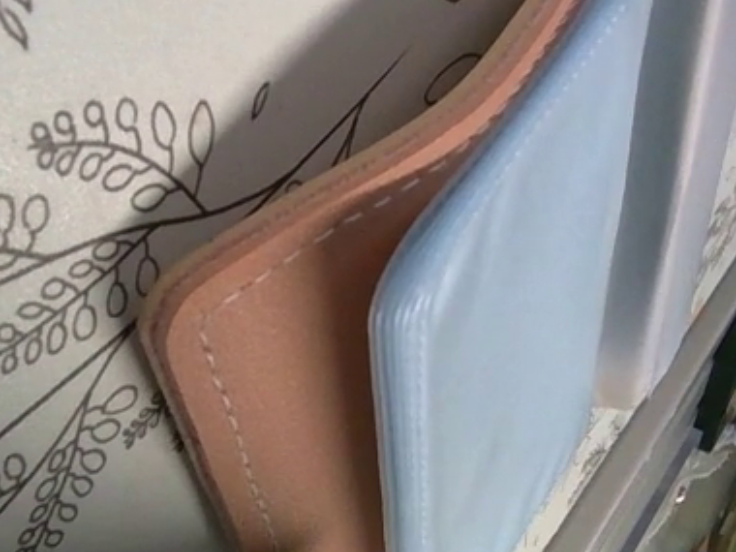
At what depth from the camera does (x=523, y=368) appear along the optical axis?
0.352 feet

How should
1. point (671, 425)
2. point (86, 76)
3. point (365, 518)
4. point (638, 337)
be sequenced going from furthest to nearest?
point (671, 425) > point (638, 337) > point (365, 518) > point (86, 76)

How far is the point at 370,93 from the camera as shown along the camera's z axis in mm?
81

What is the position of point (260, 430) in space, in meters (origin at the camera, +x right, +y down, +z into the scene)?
(-0.010, 0.014, 0.077)

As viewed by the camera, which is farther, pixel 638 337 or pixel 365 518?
pixel 638 337

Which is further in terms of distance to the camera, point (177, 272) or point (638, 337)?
point (638, 337)

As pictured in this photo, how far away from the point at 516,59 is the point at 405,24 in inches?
0.48

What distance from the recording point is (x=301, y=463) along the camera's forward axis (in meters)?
0.083

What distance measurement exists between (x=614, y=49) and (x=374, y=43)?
0.035 m

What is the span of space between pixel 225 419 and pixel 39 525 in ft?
0.059

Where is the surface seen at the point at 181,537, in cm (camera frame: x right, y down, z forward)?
(-1.8, 2.5, 7.9)

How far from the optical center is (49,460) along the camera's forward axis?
0.200 feet

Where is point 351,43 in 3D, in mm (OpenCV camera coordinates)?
(-2, -21, 76)

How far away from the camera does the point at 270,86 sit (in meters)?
0.068

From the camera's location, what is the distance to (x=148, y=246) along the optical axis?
2.45 inches

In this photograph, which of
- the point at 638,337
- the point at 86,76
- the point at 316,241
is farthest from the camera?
the point at 638,337

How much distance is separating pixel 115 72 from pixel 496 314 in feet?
0.163

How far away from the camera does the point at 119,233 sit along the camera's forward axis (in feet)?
0.195

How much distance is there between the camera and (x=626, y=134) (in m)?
0.119

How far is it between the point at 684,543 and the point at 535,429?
488mm

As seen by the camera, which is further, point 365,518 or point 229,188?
point 365,518

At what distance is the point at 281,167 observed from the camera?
0.073 m
